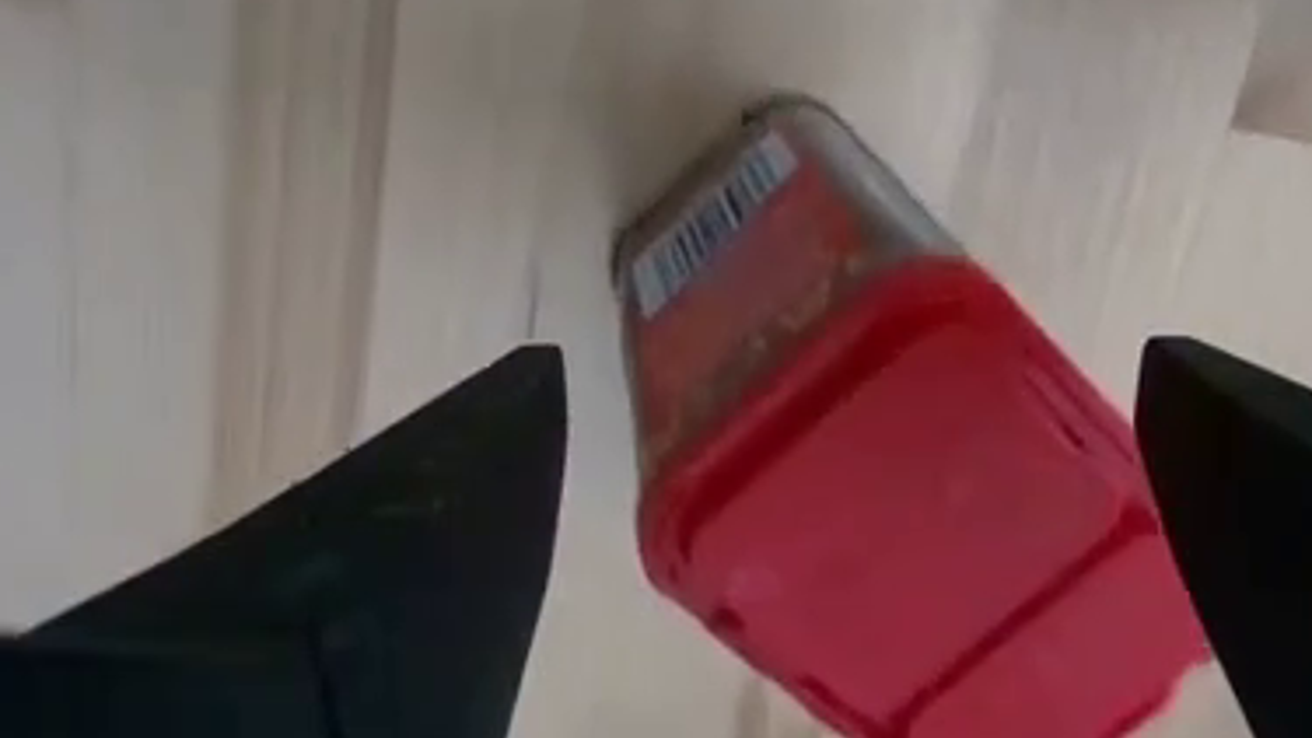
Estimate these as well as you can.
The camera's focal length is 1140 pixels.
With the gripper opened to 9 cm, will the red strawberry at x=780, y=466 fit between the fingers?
I don't see a red strawberry.
